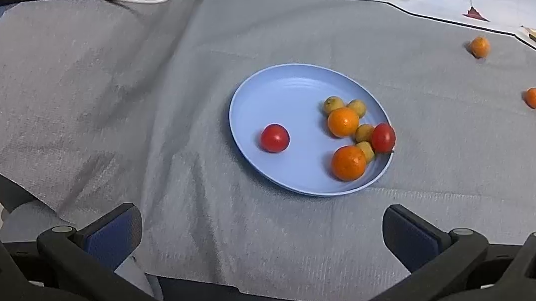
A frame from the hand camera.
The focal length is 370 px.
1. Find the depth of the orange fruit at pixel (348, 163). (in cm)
Approximately 38.8 centimetres
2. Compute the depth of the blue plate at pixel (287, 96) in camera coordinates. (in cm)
Approximately 47.4 centimetres
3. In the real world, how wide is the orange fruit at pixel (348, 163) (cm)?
Approximately 3.9 centimetres
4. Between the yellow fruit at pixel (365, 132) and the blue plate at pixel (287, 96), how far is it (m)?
Approximately 0.109 metres
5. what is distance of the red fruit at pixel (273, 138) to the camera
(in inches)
Approximately 16.0 inches
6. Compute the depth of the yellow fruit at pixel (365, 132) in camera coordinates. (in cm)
Approximately 42.9 centimetres
